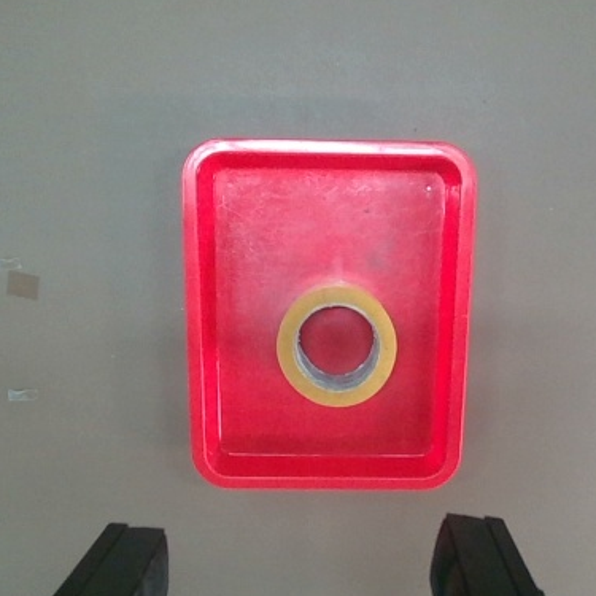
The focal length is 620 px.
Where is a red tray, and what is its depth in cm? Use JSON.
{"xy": [221, 320], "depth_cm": 60.3}
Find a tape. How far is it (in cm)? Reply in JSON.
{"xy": [337, 347], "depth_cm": 61.0}
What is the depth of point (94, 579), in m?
0.182
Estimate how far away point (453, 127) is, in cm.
57.0
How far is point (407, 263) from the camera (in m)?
0.594
